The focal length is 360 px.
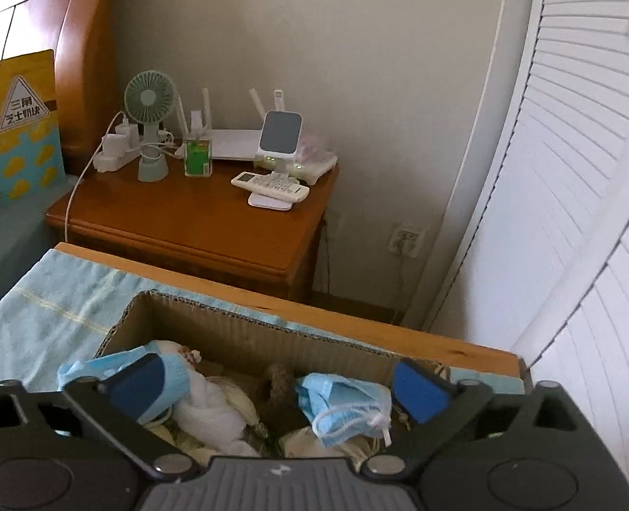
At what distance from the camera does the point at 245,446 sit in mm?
205

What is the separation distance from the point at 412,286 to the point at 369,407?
82.0cm

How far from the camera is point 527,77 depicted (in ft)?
1.76

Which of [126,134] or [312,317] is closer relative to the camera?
[312,317]

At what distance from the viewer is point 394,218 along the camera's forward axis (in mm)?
868

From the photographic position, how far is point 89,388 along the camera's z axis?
0.240ft

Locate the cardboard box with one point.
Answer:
(244, 325)

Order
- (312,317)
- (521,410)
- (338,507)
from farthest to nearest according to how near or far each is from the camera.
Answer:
(312,317), (521,410), (338,507)

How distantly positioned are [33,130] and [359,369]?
2.497 ft

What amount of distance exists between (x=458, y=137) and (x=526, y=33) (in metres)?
0.29

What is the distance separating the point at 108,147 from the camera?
25.08 inches

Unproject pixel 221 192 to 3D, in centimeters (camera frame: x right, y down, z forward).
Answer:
(-16.5, -11.3, 62.2)

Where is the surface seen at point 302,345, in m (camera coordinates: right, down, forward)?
(-0.008, 0.061, 0.242)

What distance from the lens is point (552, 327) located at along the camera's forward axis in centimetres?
30.7

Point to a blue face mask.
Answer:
[341, 403]

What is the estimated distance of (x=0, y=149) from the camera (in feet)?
1.65

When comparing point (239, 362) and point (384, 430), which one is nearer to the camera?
point (384, 430)

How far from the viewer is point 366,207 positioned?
2.840ft

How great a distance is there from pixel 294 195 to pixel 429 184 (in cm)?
36.9
